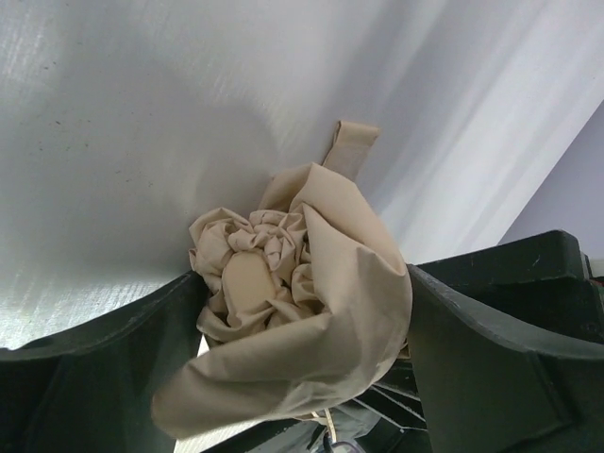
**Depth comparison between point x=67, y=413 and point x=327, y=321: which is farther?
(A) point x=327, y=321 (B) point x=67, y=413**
(A)

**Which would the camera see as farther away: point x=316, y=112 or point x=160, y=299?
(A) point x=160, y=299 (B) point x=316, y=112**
(B)

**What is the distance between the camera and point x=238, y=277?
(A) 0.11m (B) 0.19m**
(A)

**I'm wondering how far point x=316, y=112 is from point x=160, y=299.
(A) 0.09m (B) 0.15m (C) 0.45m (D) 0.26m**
(A)

